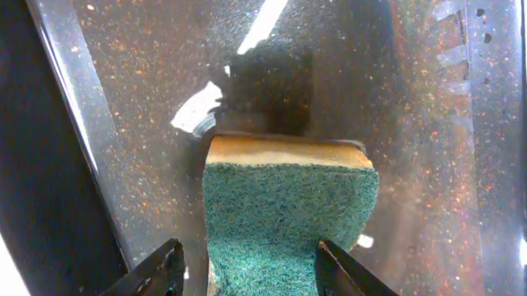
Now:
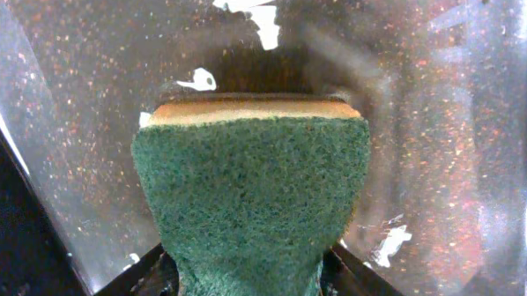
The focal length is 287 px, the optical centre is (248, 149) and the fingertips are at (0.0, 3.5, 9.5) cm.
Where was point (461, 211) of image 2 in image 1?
[462, 250]
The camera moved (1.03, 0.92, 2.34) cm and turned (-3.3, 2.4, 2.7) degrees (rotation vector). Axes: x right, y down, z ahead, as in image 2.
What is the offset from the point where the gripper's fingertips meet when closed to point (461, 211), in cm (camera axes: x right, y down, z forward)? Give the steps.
In image 1: (462, 250)
Lens distortion: small
Corrected for the turn = (462, 250) rotated by (3.3, -2.4, -2.7) degrees = (444, 220)
Parallax in x = 444 - 461 = -17 px
Pixels from centre = 444 - 248 = 196 px
Depth = (focal length * move right - pixels from centre * move ahead) / parallax = (287 * 1.03 - 196 * 2.34) / (-17) = (295.61 - 458.64) / (-17) = -163.03 / (-17) = 9.6 cm
Right of the camera = (x - centre x) * depth / focal length = (461 - 248) * 9.6 / 287 = 7.1 cm
Down from the camera = (y - centre y) * depth / focal length = (211 - 149) * 9.6 / 287 = 2.1 cm
Offset = (right, down, depth) - fingertips = (7.1, 2.1, 9.6) - (0.0, 3.5, 9.5) = (7.1, -1.4, 0.1) cm
Would the fingertips close on that exact spot? no
